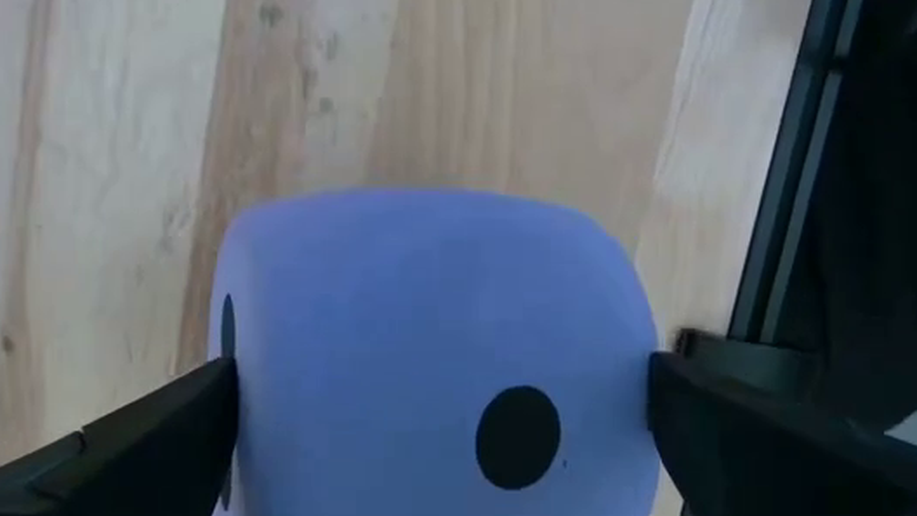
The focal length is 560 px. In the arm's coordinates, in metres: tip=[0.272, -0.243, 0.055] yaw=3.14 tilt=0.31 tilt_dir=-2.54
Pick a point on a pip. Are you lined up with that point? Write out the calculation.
Pip: pixel (518, 438)
Going straight down, the gripper lands at: (440, 375)
Gap right in the image ≈ 0.008 m
Gap up in the image ≈ -0.006 m
Image right, in the arm's axes = (cos(yaw), sin(yaw)) = (cos(3.14), sin(3.14)) = (-1.000, 0.002)
Image up, in the arm's axes = (-sin(yaw), cos(yaw)) = (-0.002, -1.000)
Move = gap right × image right + gap up × image up = 0.008 × (-1.000, 0.002) + (-0.006) × (-0.002, -1.000) = (-0.008, 0.006) m
Target = tip + move = (0.272, -0.243) + (-0.008, 0.006) = (0.264, -0.237) m
Distance to move = √((-0.008)² + 0.006²) = 0.010 m
Lined up (within 0.02 m)? 0.010 < 0.02, so yes
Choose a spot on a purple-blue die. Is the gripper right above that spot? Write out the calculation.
Purple-blue die: pixel (419, 306)
Going straight down, the gripper lands at: (440, 375)
Gap right in the image ≈ -0.008 m
Gap up in the image ≈ 0.017 m
Image right, in the arm's axes = (cos(yaw), sin(yaw)) = (cos(3.14), sin(3.14)) = (-1.000, 0.002)
Image up, in the arm's axes = (-sin(yaw), cos(yaw)) = (-0.002, -1.000)
Move = gap right × image right + gap up × image up = -0.008 × (-1.000, 0.002) + 0.017 × (-0.002, -1.000) = (0.008, -0.017) m
Target = tip + move = (0.272, -0.243) + (0.008, -0.017) = (0.280, -0.260) m
Distance to move = √(0.008² + (-0.017)²) = 0.019 m
Lined up (within 0.02 m)? 0.019 < 0.02, so yes
